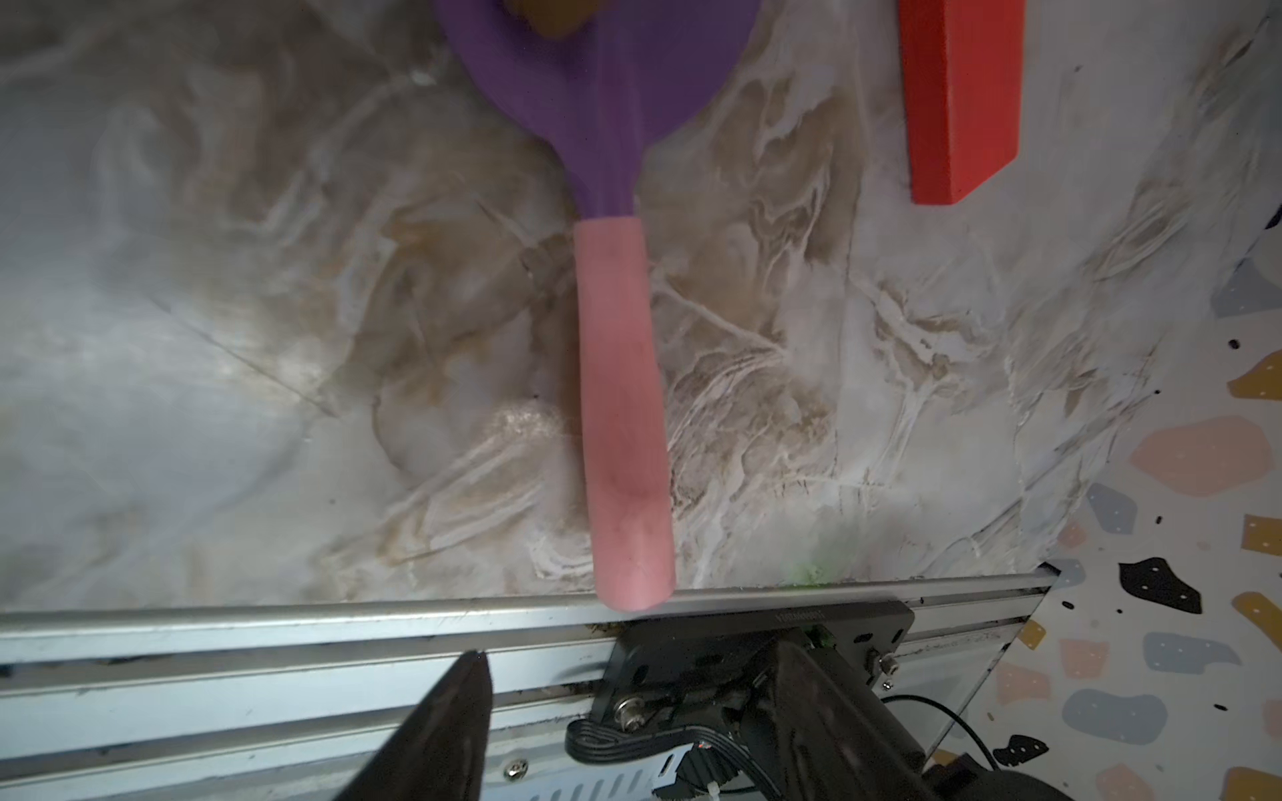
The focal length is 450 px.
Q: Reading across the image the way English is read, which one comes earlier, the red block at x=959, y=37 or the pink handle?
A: the pink handle
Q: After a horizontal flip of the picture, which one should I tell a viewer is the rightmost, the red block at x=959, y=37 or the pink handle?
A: the pink handle
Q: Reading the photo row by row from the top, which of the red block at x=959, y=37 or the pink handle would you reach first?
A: the red block
